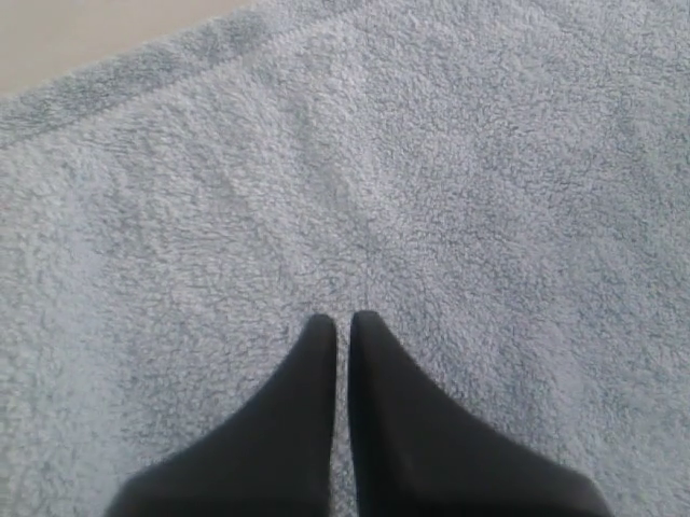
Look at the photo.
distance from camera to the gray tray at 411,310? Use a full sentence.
I can't see the gray tray here.
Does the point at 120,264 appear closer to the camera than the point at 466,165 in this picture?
Yes.
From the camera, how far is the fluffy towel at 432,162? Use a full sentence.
Looking through the camera, the fluffy towel at 432,162 is about 20.3 cm away.
